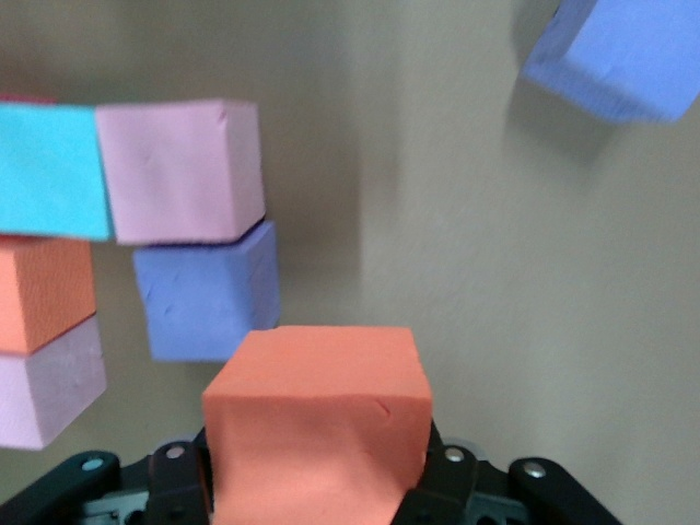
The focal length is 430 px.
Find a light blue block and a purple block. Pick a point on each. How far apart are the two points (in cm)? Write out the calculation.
Light blue block: pixel (49, 168), depth ≈ 19.7 cm
Purple block: pixel (209, 289), depth ≈ 21.2 cm
Difference across the image ≈ 9.1 cm
Depth difference = 21.2 - 19.7 = 1.5 cm
Straight-line distance = √(difference across the image² + depth difference²) = √(9.1² + 1.5²) = 9.2 cm
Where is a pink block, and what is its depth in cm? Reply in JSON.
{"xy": [181, 168], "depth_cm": 19.4}
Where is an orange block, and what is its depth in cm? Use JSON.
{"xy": [38, 289], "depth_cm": 23.0}
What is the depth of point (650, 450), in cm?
30.4
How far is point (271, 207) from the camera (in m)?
0.258
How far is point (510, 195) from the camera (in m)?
0.250
